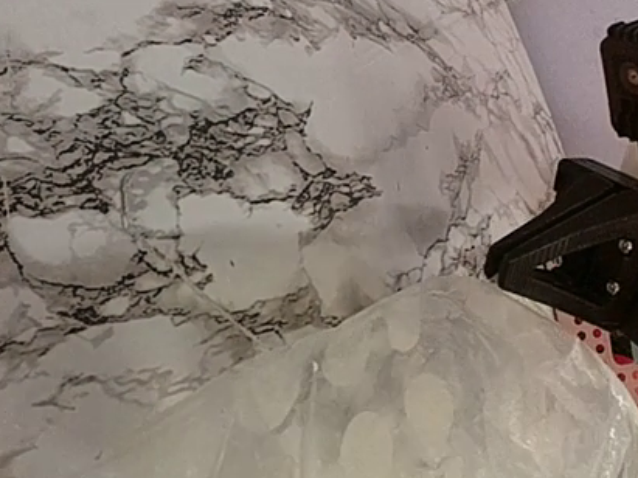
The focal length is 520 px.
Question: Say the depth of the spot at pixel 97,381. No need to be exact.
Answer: 13 centimetres

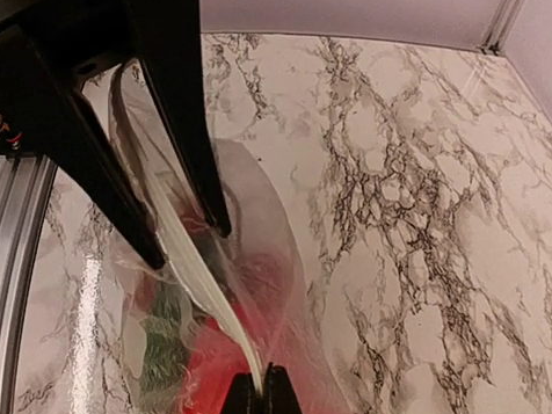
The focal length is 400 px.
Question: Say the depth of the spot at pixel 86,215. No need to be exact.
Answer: 37 centimetres

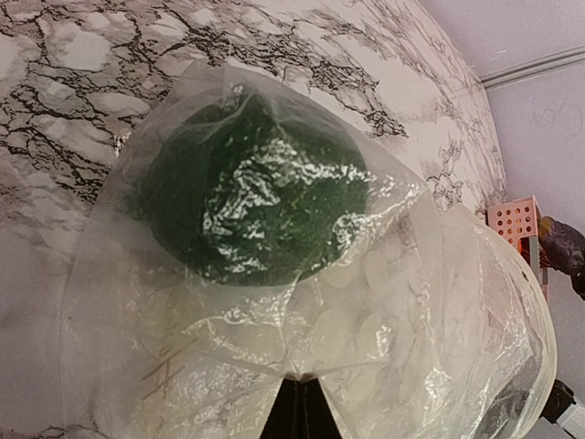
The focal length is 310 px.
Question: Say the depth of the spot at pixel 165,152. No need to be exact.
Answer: 11 centimetres

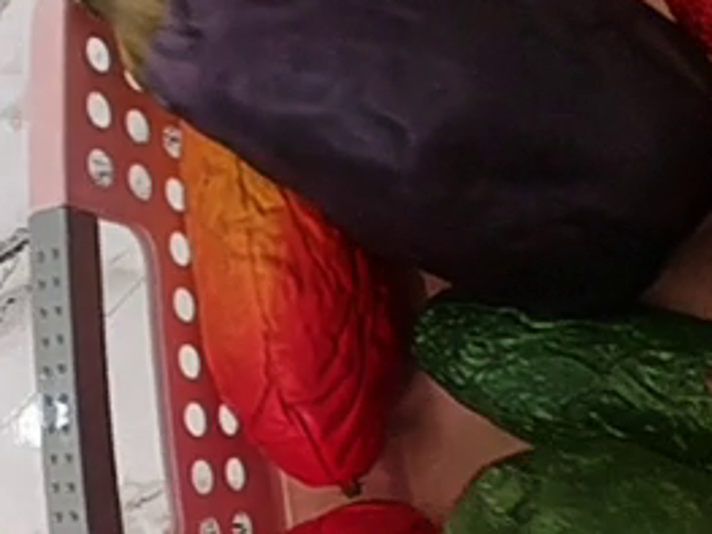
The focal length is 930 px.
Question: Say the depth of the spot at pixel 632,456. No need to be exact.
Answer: 16 centimetres

